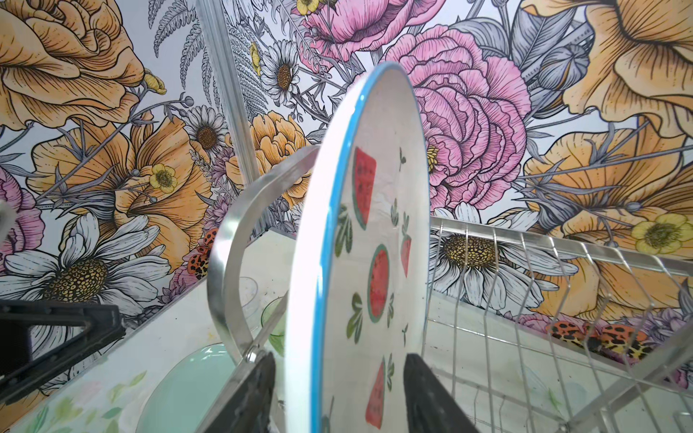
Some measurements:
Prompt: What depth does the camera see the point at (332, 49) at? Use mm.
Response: 474 mm

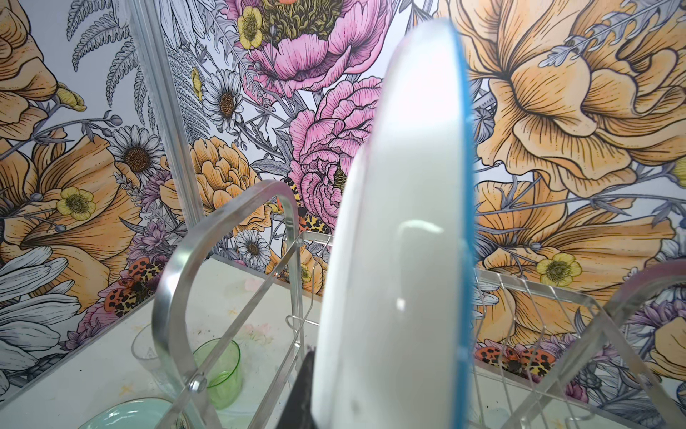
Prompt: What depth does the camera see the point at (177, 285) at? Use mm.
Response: 136 mm

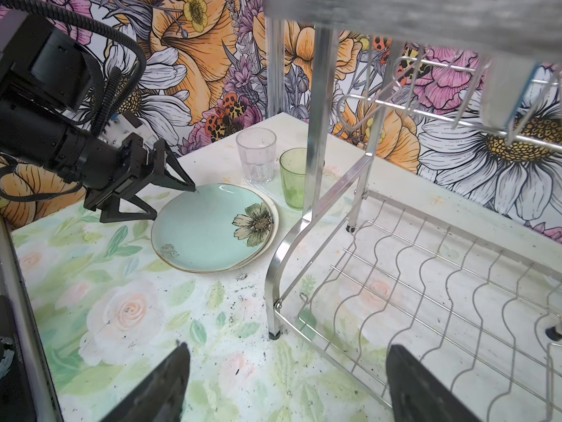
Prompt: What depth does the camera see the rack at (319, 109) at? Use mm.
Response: 182 mm

